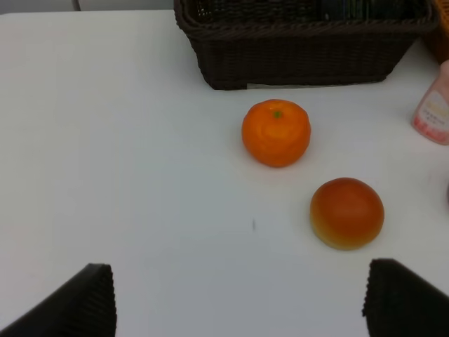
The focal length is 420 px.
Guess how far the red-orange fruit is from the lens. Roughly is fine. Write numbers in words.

fourteen inches

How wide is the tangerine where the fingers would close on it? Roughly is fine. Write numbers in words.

three inches

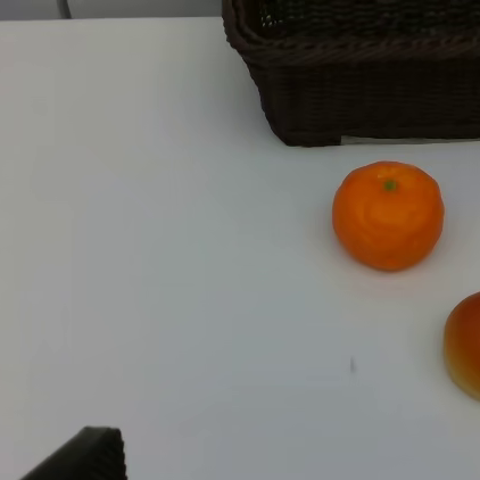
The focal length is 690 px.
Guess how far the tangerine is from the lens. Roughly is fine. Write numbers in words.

sixteen inches

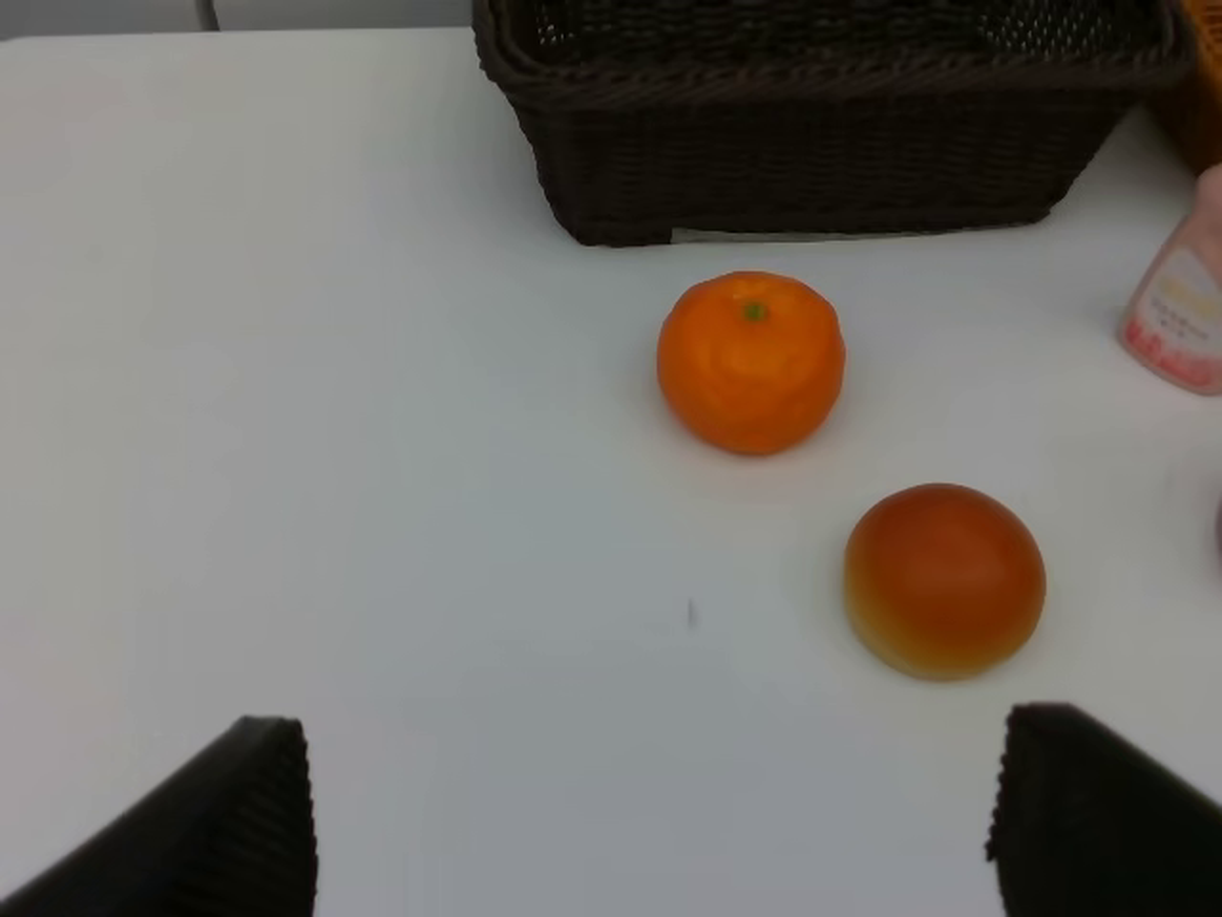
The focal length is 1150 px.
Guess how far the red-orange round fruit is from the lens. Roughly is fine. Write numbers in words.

fourteen inches

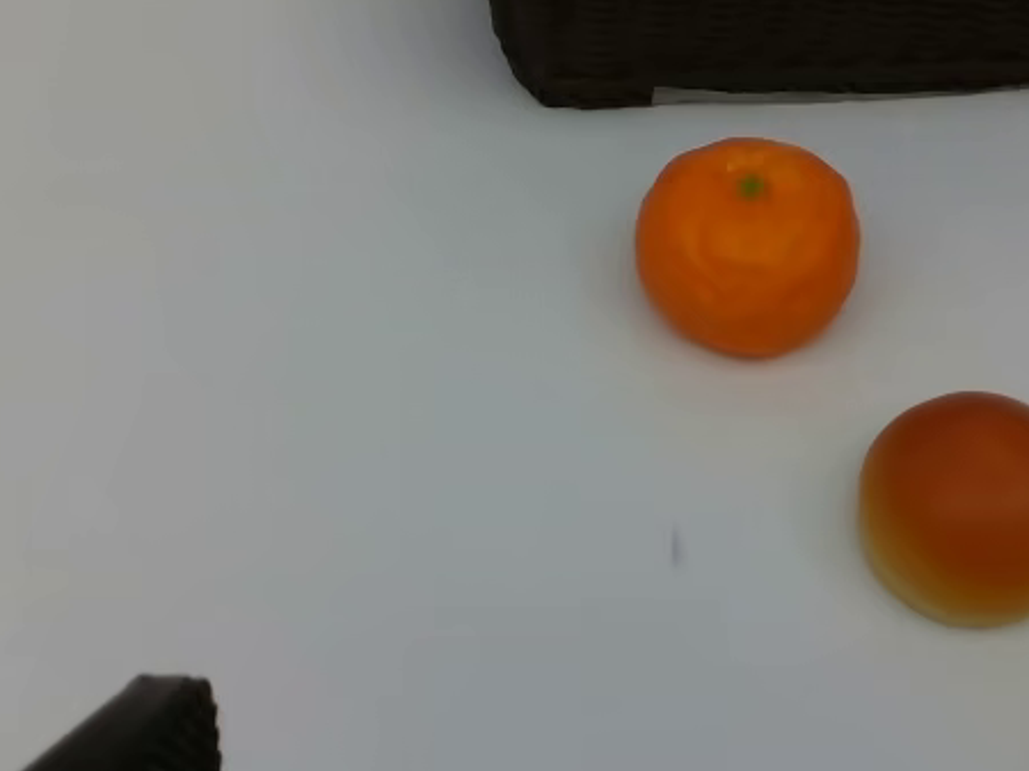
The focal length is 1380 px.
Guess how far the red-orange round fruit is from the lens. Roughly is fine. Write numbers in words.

fourteen inches

